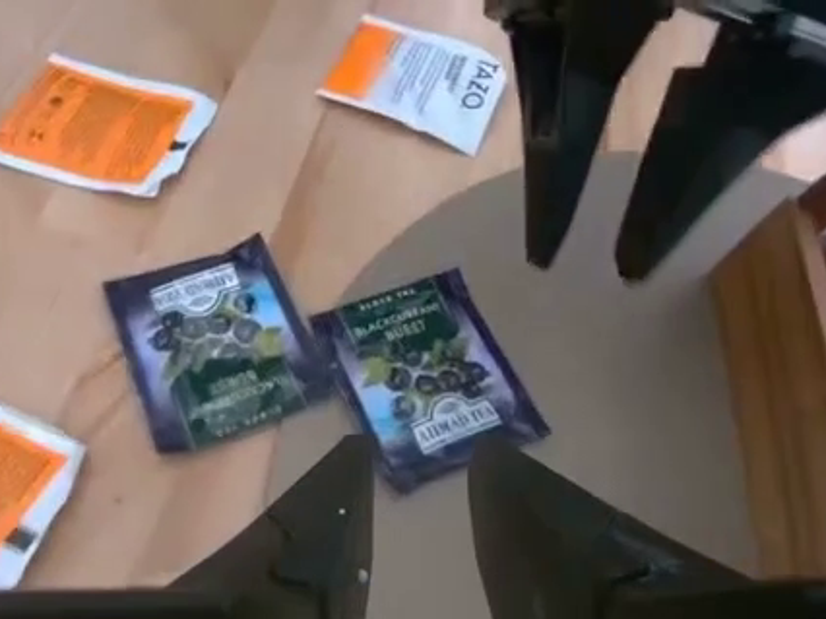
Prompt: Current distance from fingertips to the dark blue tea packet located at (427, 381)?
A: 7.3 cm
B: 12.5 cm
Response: B

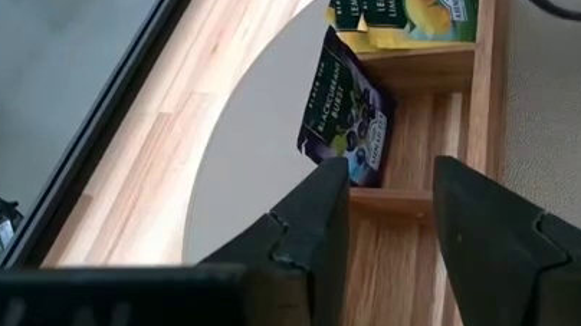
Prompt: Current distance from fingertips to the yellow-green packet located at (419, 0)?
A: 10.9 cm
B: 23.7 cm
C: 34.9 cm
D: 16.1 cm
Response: D

